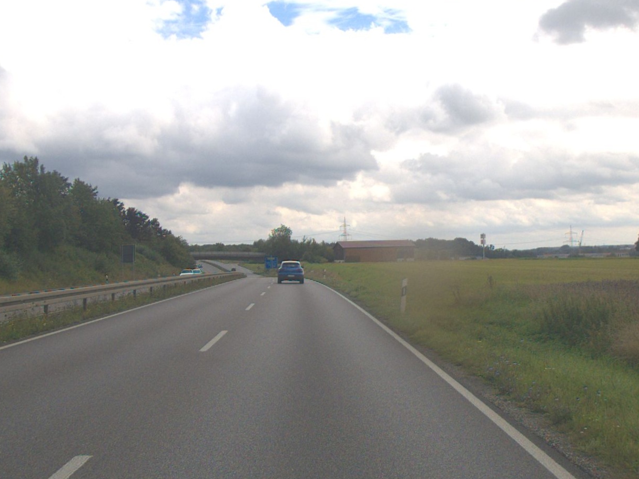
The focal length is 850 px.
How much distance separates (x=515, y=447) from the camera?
7002mm

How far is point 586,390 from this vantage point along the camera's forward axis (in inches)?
382

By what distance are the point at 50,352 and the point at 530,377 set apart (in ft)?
26.5

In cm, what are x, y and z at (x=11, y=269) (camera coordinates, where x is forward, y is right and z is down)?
(5993, -2161, 201)

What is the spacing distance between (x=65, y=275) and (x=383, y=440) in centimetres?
7242

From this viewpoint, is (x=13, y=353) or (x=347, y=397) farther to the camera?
(x=13, y=353)

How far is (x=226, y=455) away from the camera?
22.1ft

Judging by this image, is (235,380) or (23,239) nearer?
(235,380)

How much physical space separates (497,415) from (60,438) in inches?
163

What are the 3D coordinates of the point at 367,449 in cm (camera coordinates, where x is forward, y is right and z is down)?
(686, 40, 162)

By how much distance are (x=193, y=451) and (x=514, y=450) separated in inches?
102

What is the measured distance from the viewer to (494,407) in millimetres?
8824

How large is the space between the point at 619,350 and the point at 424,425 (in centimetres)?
827

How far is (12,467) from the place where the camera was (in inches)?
250

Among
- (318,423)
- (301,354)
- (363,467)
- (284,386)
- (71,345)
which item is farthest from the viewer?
(71,345)

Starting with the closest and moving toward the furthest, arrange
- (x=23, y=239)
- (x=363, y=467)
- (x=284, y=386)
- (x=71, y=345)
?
(x=363, y=467) → (x=284, y=386) → (x=71, y=345) → (x=23, y=239)

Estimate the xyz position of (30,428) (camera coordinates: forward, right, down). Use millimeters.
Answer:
(7782, -2642, 1645)

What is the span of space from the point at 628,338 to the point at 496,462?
351 inches

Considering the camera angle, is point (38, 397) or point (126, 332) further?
point (126, 332)

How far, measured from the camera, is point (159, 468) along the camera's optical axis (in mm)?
6320

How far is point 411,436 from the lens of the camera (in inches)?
290

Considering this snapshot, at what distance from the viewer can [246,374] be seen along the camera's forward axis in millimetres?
11394

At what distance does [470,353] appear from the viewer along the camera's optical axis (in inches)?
520
